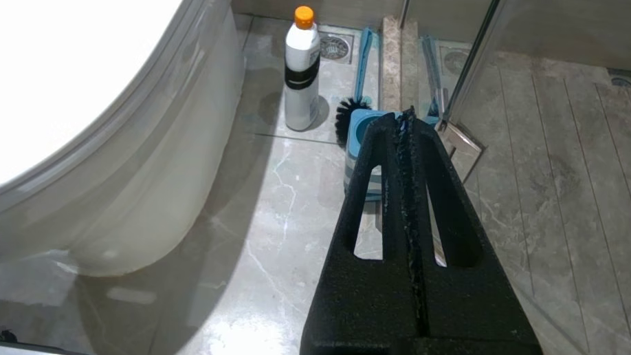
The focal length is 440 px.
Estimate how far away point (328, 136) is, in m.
0.923
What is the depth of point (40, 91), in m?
0.402
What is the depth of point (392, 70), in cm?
98.1
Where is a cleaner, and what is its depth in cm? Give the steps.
Pixel: (303, 38)
Opposite edges: (285, 68), (318, 68)
Size in the image = 318 - 285 = 33 px
True size ≈ 5.9 cm
Depth = focal length * true size / size in the image = 440 * 5.9 / 33 = 78.7 cm
